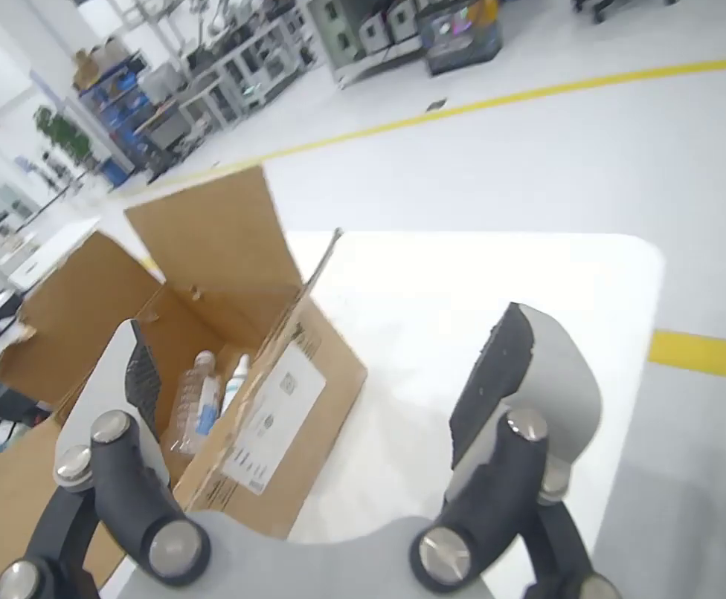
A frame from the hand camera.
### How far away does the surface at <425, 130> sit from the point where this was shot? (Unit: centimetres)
221.7cm, roughly.

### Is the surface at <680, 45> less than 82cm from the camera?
No

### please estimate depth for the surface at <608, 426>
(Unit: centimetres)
Approximately 31.1cm.

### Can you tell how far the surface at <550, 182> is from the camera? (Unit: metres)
Close to 1.482m.

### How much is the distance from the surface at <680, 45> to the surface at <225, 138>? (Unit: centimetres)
Approximately 451.2cm.

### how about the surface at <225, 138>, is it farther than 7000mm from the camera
No

